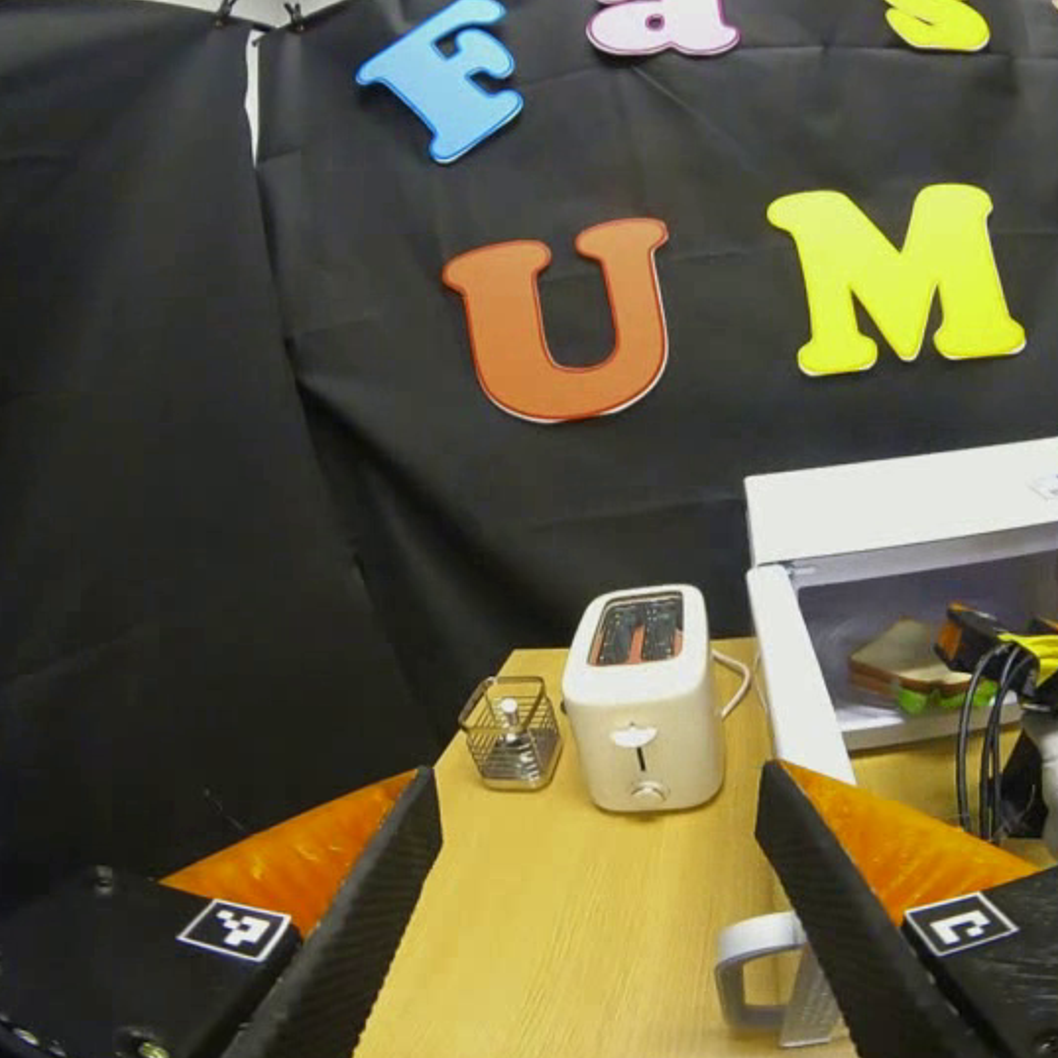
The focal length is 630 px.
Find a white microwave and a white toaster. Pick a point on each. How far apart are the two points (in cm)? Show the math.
White microwave: pixel (931, 518), depth ≈ 45.9 cm
White toaster: pixel (646, 699), depth ≈ 44.7 cm
Difference in the image plane ≈ 27.7 cm
Depth difference = 45.9 − 44.7 = 1.2 cm
Straight-line distance = √(difference in the image plane² + depth difference²) = √(27.7² + 1.2²) = 27.7 cm
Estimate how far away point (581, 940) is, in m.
0.35
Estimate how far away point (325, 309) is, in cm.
78.1
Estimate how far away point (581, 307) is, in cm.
79.0
